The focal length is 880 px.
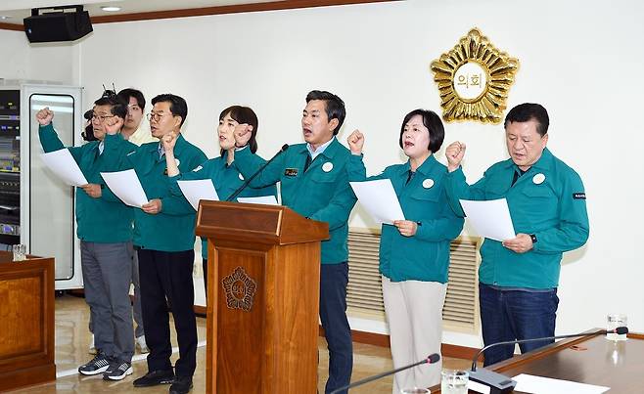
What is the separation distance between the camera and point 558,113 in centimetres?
544

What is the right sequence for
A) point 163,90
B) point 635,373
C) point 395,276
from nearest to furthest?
point 635,373
point 395,276
point 163,90

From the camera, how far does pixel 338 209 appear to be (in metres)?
4.00

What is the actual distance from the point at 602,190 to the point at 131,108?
2990mm

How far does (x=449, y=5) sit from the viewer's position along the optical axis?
5.84 meters

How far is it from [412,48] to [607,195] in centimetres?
168

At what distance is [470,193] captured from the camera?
3.80 metres

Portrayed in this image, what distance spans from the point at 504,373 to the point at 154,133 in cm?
293

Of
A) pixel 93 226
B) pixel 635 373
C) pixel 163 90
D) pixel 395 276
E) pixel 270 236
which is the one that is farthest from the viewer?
pixel 163 90

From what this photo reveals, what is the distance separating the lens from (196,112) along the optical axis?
7297 millimetres

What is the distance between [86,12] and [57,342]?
98.2 inches

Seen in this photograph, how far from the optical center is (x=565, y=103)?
5.41m

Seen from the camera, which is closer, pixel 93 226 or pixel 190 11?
pixel 93 226

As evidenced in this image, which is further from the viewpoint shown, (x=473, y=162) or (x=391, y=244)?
(x=473, y=162)

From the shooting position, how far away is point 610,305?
529cm

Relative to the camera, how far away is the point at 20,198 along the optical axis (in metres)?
7.62

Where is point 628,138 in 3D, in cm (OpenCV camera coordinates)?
(182, -35, 520)

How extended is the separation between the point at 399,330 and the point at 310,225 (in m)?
0.77

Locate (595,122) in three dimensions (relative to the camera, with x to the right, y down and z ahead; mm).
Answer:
(1659, -451, 5309)

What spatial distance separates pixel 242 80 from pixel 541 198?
385 centimetres

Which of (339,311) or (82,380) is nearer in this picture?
(339,311)

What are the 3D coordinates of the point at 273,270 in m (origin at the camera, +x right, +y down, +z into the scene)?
(-0.18, 0.27, 3.27)

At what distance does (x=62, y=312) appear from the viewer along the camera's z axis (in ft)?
24.0
